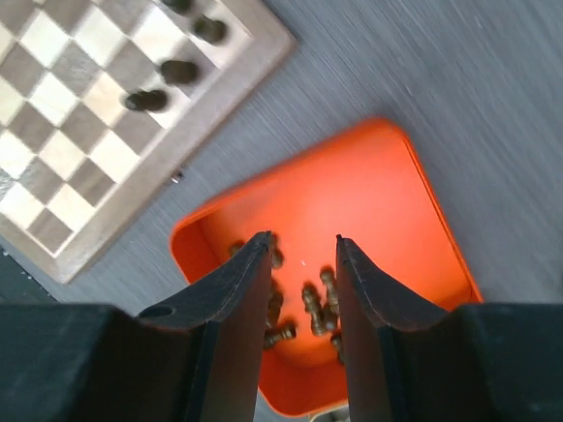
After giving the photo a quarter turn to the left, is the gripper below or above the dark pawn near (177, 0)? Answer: Above
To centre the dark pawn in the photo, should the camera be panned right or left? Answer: Left
